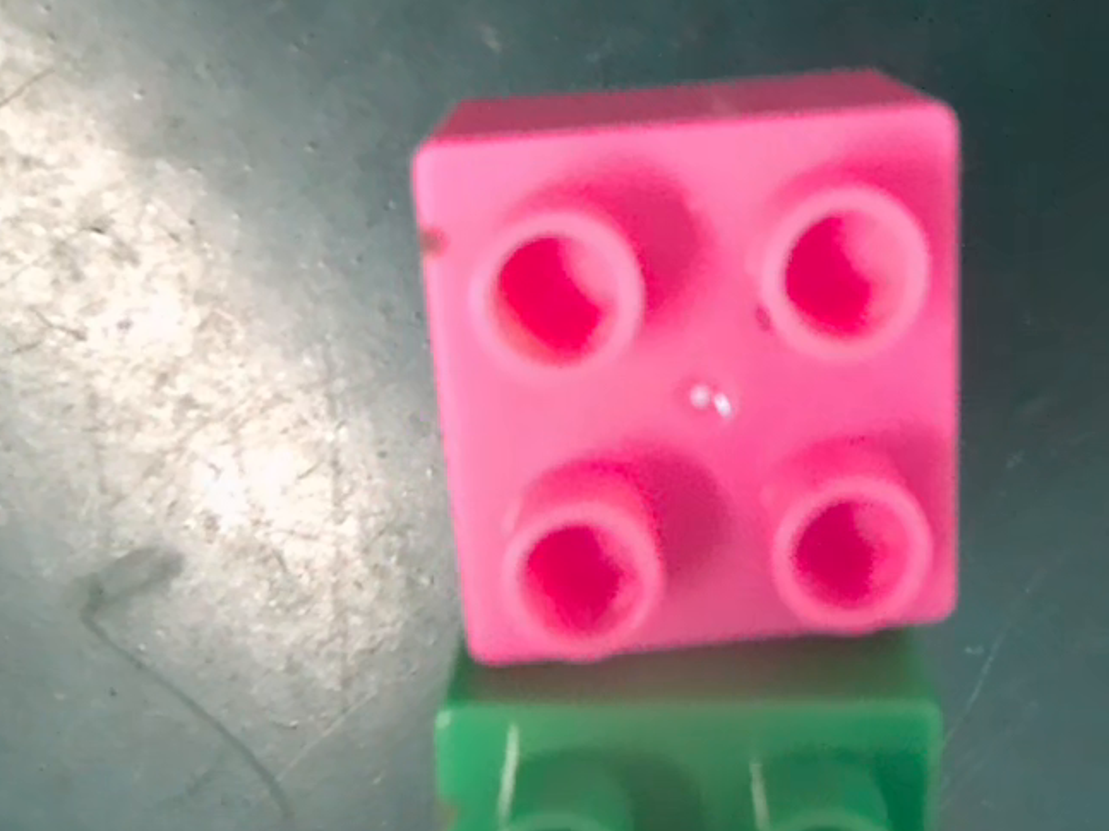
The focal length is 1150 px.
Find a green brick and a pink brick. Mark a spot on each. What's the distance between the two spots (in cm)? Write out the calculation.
Green brick: pixel (688, 807), depth ~ 6.9 cm
Pink brick: pixel (688, 257), depth ~ 6.6 cm
Difference in the image plane ~ 3.1 cm
Depth difference = 6.9 - 6.6 = 0.3 cm
Straight-line distance = sqrt(difference in the image plane**2 + depth difference**2) = sqrt(3.1**2 + 0.3**2) = 3.1 cm
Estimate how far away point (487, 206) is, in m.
0.065
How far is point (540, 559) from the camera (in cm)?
6.7
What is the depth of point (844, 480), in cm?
6.5
